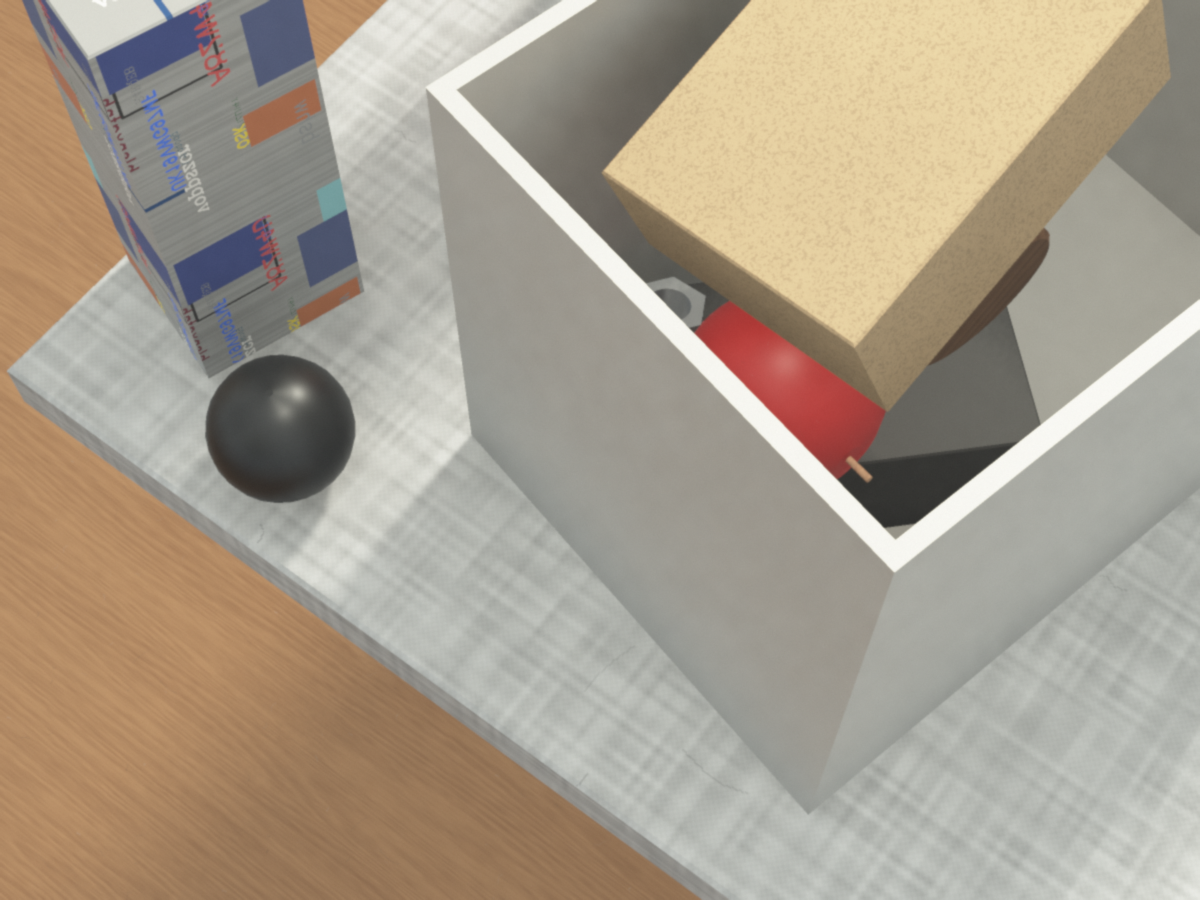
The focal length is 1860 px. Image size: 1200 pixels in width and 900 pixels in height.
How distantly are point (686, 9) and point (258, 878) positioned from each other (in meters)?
0.99

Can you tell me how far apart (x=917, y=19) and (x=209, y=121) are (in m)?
0.24

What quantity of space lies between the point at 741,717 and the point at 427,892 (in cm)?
80.8

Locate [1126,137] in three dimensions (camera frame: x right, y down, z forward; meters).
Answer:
(0.222, -0.132, 0.783)

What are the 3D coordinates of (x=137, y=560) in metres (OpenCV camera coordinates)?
(-0.384, 0.092, 1.542)

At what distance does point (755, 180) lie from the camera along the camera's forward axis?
541mm

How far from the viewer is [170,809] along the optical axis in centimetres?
144.6

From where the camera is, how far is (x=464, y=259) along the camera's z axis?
614 millimetres

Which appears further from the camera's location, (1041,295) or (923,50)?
(1041,295)

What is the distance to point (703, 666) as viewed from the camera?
668 millimetres

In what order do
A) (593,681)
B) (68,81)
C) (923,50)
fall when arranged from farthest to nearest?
(593,681) > (68,81) > (923,50)

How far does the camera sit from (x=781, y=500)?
51.0 centimetres

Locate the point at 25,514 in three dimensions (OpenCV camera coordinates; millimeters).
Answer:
(-482, 54, 1561)

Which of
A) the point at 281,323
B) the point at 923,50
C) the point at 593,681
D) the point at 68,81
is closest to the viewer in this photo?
the point at 923,50

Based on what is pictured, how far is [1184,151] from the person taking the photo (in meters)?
0.76

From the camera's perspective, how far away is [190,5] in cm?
58.4

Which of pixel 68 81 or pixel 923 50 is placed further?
pixel 68 81

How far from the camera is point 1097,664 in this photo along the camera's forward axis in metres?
0.70

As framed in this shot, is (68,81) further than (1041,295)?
No

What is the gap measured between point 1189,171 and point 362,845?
89.7 centimetres

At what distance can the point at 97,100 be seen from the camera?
1.979 ft

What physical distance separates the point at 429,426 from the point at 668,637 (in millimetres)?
136

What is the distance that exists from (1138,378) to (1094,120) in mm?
85
